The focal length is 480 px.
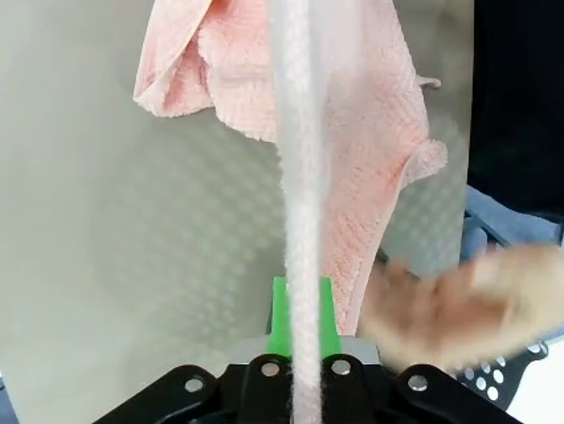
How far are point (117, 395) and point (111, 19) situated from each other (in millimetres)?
441

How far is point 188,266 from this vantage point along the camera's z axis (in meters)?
0.523

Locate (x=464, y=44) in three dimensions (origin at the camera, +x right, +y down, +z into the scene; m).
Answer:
(0.217, -0.197, 0.519)

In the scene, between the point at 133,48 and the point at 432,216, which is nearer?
the point at 133,48

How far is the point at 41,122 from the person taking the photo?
1.446 ft

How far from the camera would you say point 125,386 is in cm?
55.1

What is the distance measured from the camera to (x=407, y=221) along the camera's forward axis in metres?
0.570

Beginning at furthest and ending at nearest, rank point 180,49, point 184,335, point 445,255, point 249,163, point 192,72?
point 445,255 → point 184,335 → point 249,163 → point 192,72 → point 180,49

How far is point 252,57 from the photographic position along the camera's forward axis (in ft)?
1.339

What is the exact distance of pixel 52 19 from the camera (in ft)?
1.353

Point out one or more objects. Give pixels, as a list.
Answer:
- towel [367, 123]

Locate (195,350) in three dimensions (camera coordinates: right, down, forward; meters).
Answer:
(-0.104, 0.167, 0.556)

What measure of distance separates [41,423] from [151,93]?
0.456 m

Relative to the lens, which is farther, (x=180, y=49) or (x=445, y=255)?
(x=445, y=255)

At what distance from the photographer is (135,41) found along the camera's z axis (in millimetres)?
439

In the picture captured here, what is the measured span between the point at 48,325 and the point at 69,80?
0.917ft

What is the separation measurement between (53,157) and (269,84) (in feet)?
0.766

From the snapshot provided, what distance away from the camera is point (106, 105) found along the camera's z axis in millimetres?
452
